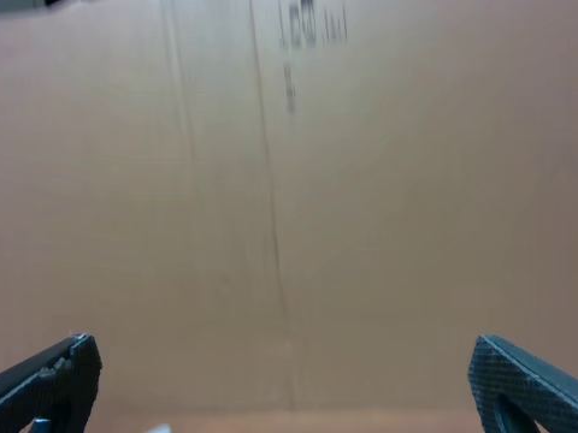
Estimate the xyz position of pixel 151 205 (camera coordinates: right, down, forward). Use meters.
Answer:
(-0.246, -0.020, 0.692)

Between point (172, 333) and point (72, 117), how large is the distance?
0.433m

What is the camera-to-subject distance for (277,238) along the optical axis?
0.671 metres

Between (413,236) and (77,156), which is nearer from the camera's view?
(413,236)

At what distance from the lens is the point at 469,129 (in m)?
0.615

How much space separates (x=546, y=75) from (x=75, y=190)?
80.6 centimetres

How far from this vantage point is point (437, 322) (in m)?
0.652

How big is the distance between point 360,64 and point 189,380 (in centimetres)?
63.1

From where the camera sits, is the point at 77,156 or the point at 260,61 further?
the point at 77,156

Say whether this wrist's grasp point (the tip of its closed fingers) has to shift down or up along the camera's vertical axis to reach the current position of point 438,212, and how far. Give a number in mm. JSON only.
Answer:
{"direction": "up", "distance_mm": 41}

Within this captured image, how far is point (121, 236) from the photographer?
0.705m

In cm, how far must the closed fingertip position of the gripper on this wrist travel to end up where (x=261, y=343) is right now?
63.1

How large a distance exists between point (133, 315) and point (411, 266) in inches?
19.94

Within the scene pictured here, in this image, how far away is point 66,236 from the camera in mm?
717

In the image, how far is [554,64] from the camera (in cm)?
58.9

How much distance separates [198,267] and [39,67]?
1.517 ft

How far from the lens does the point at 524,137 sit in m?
0.606

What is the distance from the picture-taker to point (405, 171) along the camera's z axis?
2.079ft

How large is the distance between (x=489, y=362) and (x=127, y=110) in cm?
71.2

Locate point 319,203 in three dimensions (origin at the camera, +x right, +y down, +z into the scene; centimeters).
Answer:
(5.1, -2.1, 65.6)

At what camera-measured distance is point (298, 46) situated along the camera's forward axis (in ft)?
2.075

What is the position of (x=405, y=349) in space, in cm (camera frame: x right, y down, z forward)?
(19.6, 22.5, 66.3)

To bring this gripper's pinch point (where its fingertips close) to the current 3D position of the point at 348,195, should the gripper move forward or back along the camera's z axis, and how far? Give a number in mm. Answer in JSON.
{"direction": "forward", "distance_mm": 554}

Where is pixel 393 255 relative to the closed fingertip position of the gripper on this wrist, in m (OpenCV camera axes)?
(0.174, 0.030, 0.555)

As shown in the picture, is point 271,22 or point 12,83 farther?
point 12,83
